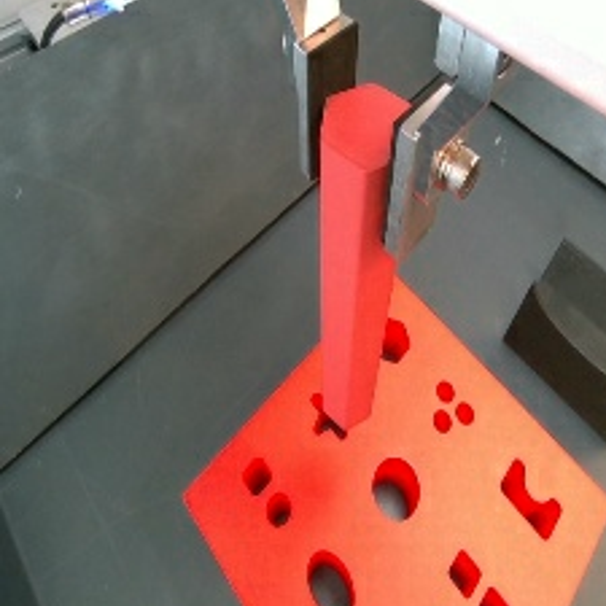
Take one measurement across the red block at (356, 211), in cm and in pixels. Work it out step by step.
Actual size: about 15.7 cm
Opposite edges: (339, 423), (367, 88)
Size in the image = sqrt((367 - 339)^2 + (423 - 88)^2) = 336 px
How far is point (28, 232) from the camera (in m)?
0.36
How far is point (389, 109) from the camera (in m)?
0.14
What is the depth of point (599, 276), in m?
0.43
